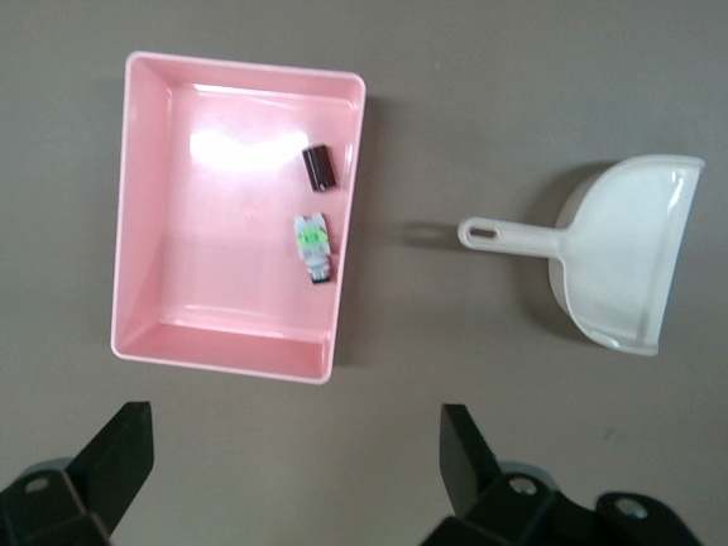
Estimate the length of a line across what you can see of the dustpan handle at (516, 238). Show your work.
Physical span ≈ 10.9 cm
Opposite edges: (457, 230), (558, 244)
Apparent span = √((558 - 457)² + (244 - 230)²) = 102 px
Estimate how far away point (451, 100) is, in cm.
57.5
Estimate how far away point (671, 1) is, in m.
0.550
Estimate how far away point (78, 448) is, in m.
0.655
